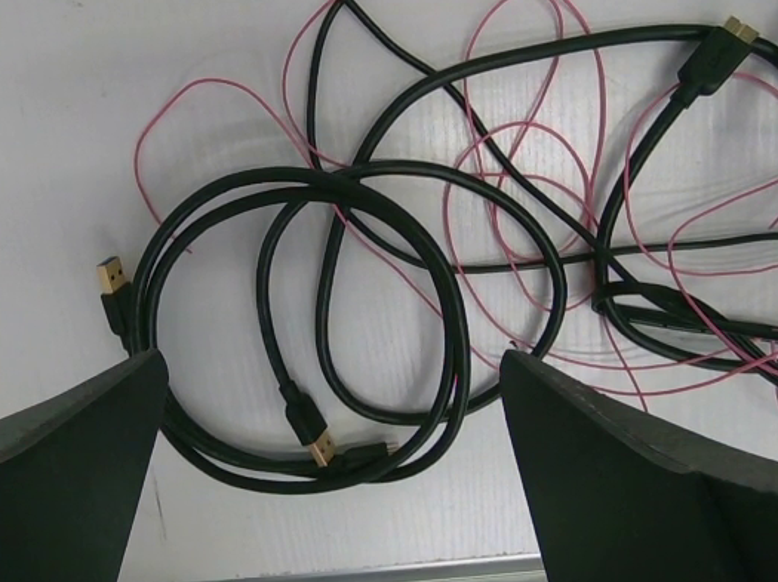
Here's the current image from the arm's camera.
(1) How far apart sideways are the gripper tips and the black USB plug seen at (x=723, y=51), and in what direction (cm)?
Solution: right: 13.8cm
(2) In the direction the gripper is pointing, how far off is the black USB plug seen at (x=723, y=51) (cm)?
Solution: 11.5cm
